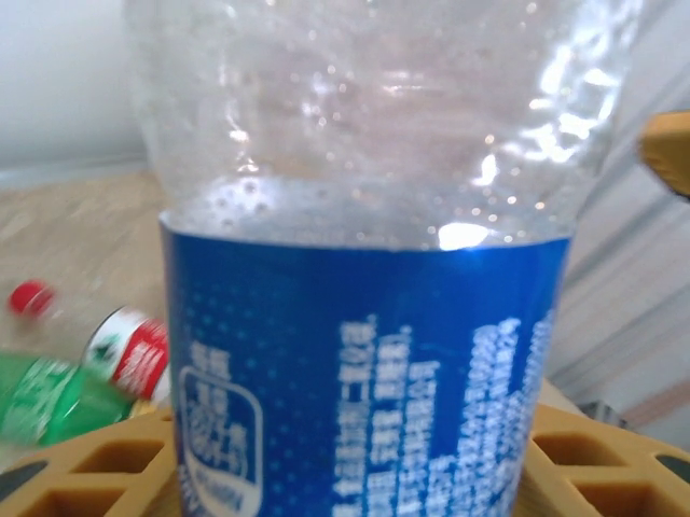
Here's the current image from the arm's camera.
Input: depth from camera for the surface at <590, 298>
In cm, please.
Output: 67.2 centimeters
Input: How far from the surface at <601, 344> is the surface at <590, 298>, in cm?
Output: 7.9 centimeters
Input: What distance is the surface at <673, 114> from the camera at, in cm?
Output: 27.1 centimeters
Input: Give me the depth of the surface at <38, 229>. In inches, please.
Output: 17.6 inches
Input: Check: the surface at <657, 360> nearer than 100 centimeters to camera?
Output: yes
